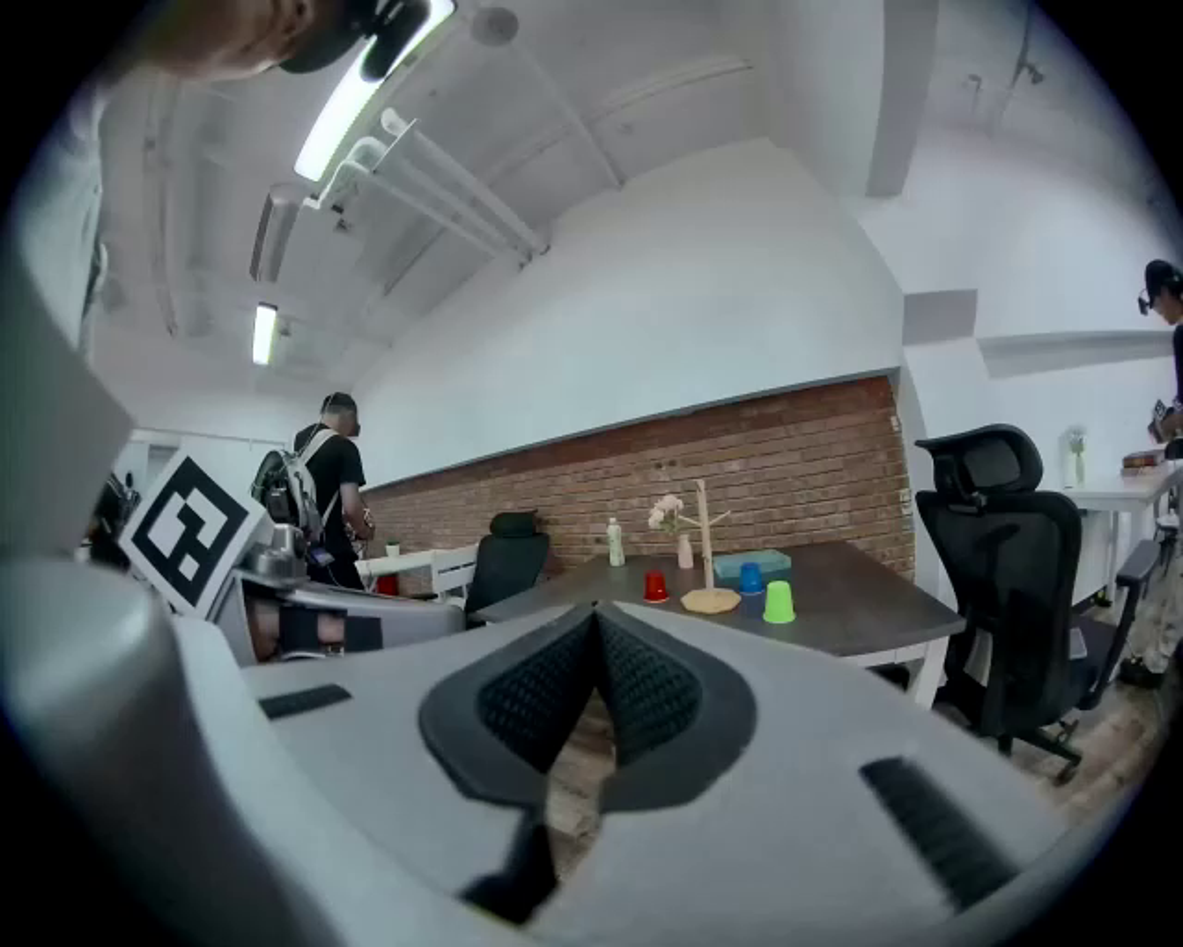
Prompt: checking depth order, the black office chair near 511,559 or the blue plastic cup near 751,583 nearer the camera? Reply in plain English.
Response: The nearer one is the blue plastic cup.

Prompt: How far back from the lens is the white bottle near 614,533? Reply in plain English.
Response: Roughly 1241 mm from the viewpoint.

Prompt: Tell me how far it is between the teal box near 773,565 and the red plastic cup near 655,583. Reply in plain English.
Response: Looks like 428 mm.

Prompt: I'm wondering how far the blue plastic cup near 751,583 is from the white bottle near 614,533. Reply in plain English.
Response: Somewhere around 656 mm.

